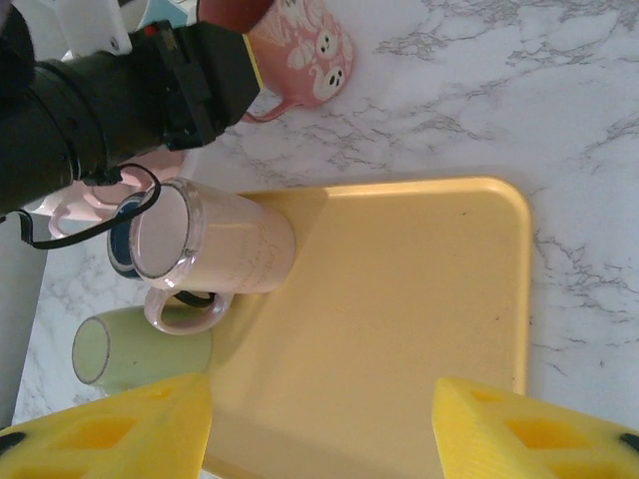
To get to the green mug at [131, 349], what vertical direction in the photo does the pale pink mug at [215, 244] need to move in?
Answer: down
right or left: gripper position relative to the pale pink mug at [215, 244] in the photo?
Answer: right
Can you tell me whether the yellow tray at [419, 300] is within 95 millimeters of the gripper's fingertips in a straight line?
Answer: no
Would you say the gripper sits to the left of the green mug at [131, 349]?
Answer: no
